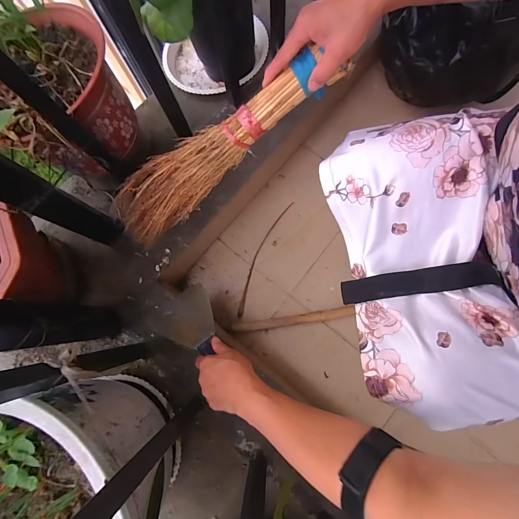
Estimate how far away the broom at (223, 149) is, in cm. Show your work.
Edge pixels: (121, 220), (322, 52)
Physical size ≈ 36.4 cm
Size in the image = sqrt((322 - 121)^2 + (220 - 52)^2) = 262 px
Focal length ≈ 300 px
Depth = focal length * physical size / size in the image = 300 * 36.4 / 262 = 41.7 cm
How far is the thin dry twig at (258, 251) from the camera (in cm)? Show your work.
Edge pixels: (290, 203), (238, 319)
Physical size ≈ 28.2 cm
Size in the image = sqrt((290 - 238)^2 + (319 - 203)^2) = 127 px
Depth = focal length * physical size / size in the image = 300 * 28.2 / 127 = 66.6 cm
